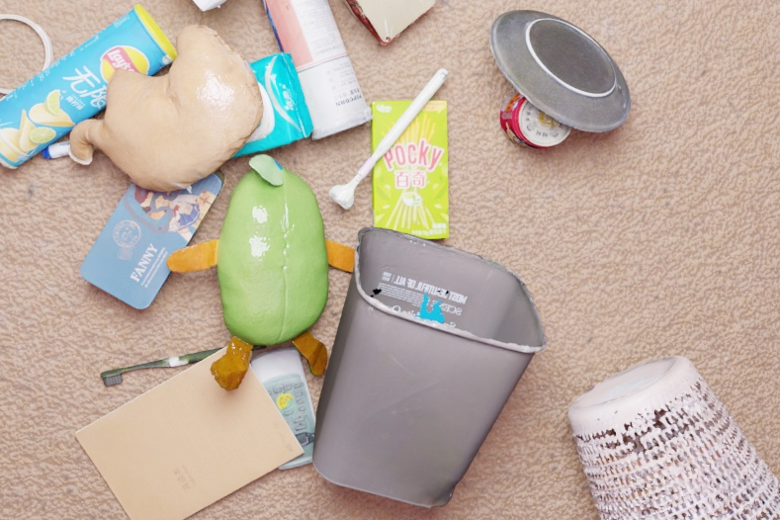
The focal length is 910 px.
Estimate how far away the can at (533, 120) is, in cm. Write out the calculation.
Edges: (505, 103), (562, 142)
Physical span ≈ 7.7 cm
Span in pixels = √((562 - 505)² + (142 - 103)²) = 69 px
Depth = focal length · physical span / span in pixels = 910 · 7.7 / 69 = 101.6 cm
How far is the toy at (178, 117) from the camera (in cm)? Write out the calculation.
Edges: (79, 164), (213, 29)
Physical span ≈ 19.2 cm
Span in pixels = √((213 - 79)² + (164 - 29)²) = 190 px
Depth = focal length · physical span / span in pixels = 910 · 19.2 / 190 = 92.0 cm
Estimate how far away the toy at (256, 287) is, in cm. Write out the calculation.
Edges: (248, 161), (248, 366)
Physical span ≈ 22.2 cm
Span in pixels = 366 - 161 = 205 px
Depth = focal length · physical span / span in pixels = 910 · 22.2 / 205 = 98.5 cm
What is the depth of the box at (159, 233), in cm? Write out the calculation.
Edges: (214, 173), (132, 307)
Physical span ≈ 17.1 cm
Span in pixels = √((214 - 132)² + (307 - 173)²) = 157 px
Depth = focal length · physical span / span in pixels = 910 · 17.1 / 157 = 99.1 cm
